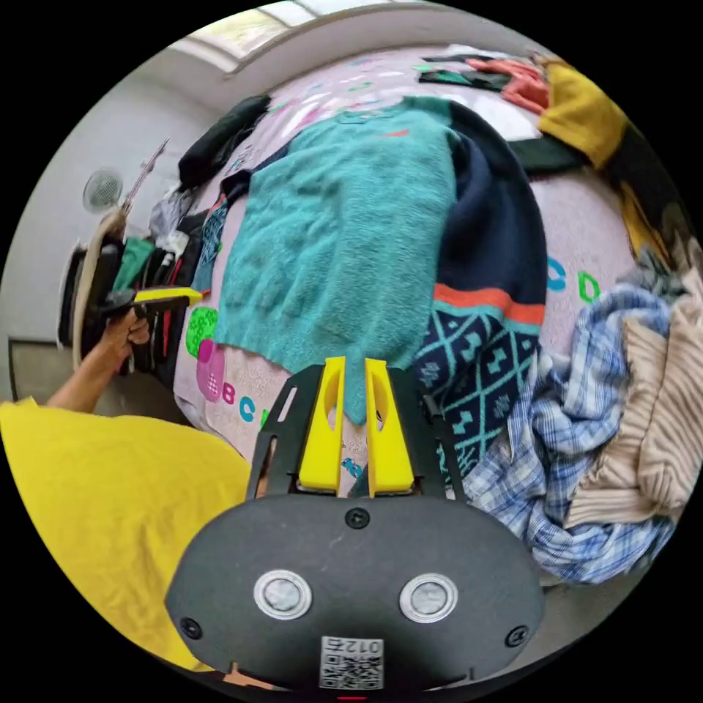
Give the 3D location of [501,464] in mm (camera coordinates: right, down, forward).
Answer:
(136, 96, 135)

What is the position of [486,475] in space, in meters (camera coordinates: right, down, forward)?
(0.126, 0.109, 0.143)

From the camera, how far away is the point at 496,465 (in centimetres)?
13.9

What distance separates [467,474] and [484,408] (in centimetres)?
6.0

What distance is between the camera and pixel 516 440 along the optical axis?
12.8 cm

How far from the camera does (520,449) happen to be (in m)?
0.12

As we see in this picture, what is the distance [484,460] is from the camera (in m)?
0.14

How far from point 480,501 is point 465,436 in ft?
0.26

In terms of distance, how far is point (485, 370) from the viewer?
153mm

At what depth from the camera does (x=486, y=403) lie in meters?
0.15

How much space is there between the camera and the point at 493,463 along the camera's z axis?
0.14 meters

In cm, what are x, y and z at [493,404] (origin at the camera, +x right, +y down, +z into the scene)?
(12.0, 4.0, 14.3)

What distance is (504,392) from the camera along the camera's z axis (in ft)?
0.46

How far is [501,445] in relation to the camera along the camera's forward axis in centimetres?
13.9
